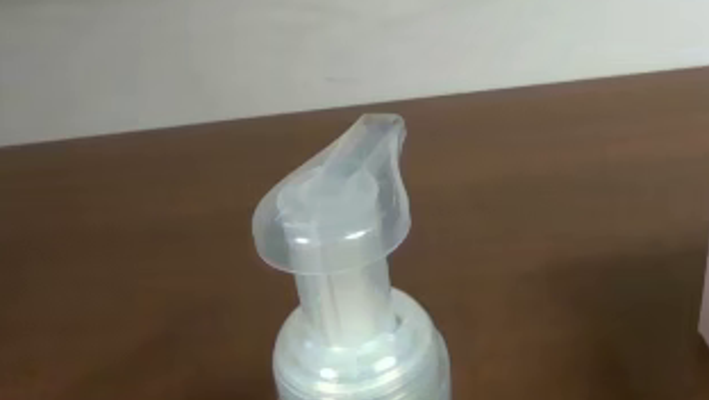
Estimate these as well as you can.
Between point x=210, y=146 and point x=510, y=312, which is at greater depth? point x=210, y=146
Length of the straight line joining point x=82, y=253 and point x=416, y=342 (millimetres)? 366 mm
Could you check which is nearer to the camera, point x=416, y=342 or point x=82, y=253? point x=416, y=342
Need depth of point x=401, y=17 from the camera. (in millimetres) 596 mm
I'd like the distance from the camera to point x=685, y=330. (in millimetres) 341 mm
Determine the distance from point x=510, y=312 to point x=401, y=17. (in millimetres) 306 mm
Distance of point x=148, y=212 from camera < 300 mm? no
